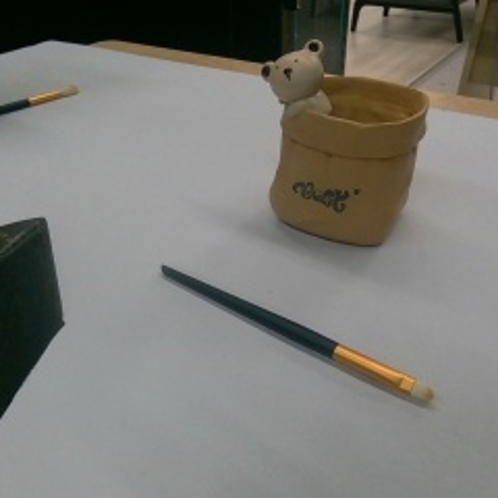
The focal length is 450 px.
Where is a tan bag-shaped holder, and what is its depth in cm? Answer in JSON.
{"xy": [347, 160], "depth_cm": 23.3}
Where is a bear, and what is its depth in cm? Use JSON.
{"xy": [291, 75], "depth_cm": 22.3}
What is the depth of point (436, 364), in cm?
19.8
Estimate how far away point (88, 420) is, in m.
0.18
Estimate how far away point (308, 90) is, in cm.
22.9
